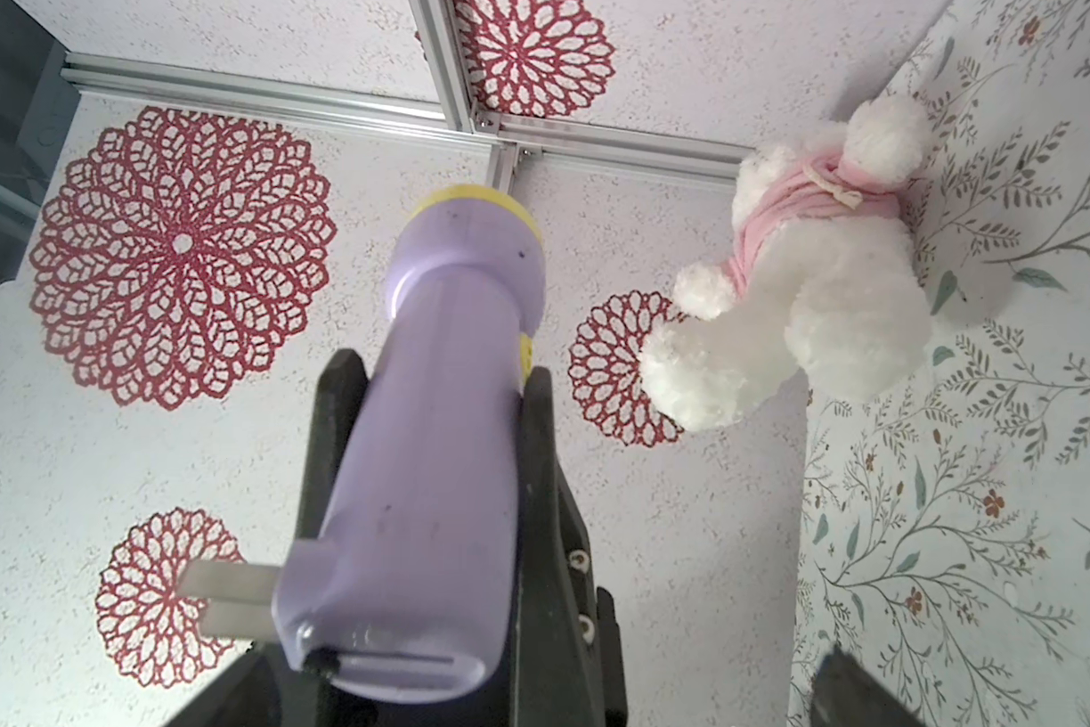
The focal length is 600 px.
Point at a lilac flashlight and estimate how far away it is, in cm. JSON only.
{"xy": [394, 591], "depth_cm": 9.2}
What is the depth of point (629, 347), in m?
0.690
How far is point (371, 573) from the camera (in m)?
0.093
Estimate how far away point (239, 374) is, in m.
0.699
